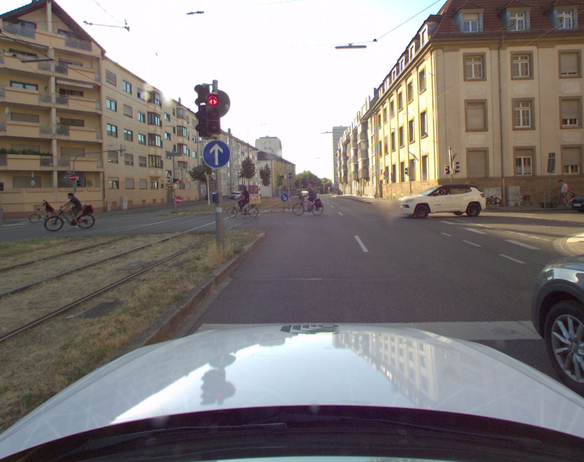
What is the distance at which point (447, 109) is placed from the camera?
23730 millimetres

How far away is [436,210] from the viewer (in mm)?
17262

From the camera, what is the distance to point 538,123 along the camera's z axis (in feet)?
77.0

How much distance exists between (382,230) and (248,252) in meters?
5.91

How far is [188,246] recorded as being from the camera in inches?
387

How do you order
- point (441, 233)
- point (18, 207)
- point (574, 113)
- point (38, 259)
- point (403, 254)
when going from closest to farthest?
point (403, 254), point (38, 259), point (441, 233), point (574, 113), point (18, 207)

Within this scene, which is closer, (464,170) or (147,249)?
(147,249)

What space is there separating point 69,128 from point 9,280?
31046 mm

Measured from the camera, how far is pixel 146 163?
148 feet

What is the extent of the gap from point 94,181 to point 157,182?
12938mm

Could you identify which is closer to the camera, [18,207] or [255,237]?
[255,237]

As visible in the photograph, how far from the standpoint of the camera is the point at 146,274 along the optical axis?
262 inches

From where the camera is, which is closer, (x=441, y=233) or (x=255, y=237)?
(x=255, y=237)

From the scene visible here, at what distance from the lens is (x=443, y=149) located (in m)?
24.1

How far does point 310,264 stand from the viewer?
7.39 m

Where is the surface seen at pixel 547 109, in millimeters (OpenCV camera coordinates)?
(17888, -8334, 23261)

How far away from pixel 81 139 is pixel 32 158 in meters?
4.14

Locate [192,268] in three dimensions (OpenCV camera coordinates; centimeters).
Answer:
(-180, 65, 672)

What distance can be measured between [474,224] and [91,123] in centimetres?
3587

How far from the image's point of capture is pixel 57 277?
6524 mm

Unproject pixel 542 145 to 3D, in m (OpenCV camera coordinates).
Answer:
(17.56, -5.90, 23.59)

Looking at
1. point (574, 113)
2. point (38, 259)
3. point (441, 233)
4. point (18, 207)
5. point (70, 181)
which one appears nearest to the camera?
point (38, 259)

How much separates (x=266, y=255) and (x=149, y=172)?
138 feet
